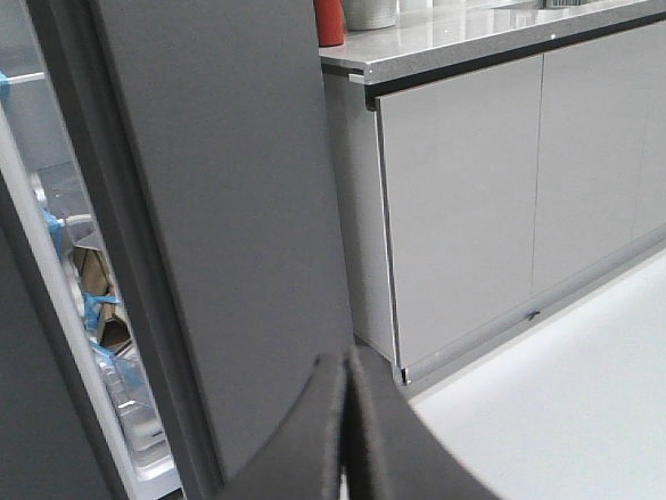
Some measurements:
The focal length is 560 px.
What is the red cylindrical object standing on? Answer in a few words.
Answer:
On the countertop
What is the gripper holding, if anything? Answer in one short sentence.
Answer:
The gripper does not appear to be holding anything.
Does the camera see the spot at pixel [428, 273] from a shorter distance than the spot at pixel [320, 462]? Format: JSON
Answer:
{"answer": false}
Checking: how far is the spot at [224, 201] from my camera right now, in m? Format: JSON
Answer:
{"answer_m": 0.88}
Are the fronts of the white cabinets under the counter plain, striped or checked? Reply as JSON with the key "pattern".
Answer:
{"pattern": "plain"}
